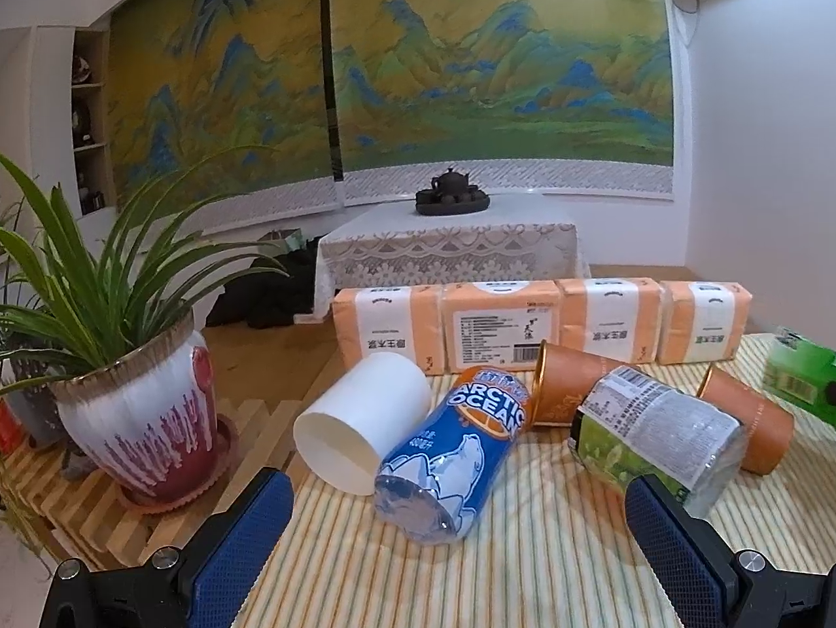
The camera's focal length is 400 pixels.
- If the picture were mirrored vertically, on which side of the blue Arctic Ocean cup at [452, 456] would the potted plant at [144, 424] show up, right or left?
(A) right
(B) left
- B
- If the potted plant at [144, 424] slid steadily leftward across the picture while the white paper cup at [360, 424] stayed put, would their side-to-side gap shrink at first?
(A) no
(B) yes
- A
